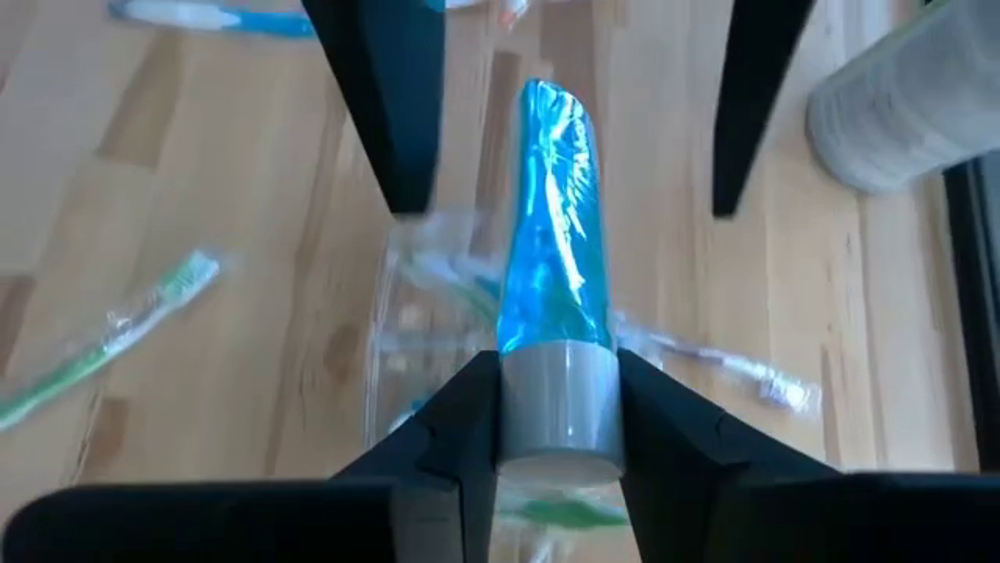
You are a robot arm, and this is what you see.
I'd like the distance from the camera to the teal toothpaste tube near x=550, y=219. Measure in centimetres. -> It's about 10.2 cm away.
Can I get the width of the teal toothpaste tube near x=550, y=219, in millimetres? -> Looks like 20 mm.
